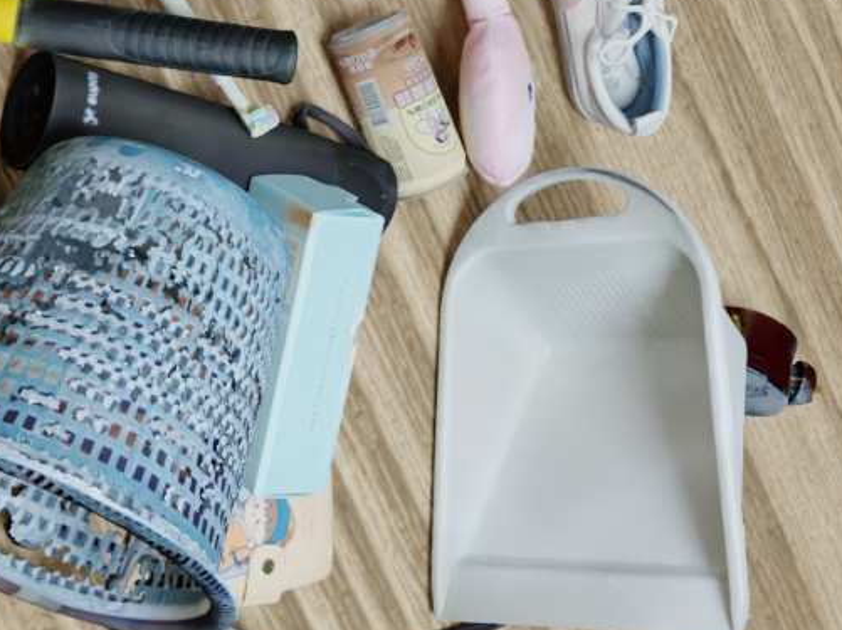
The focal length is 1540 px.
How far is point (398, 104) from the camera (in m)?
0.98
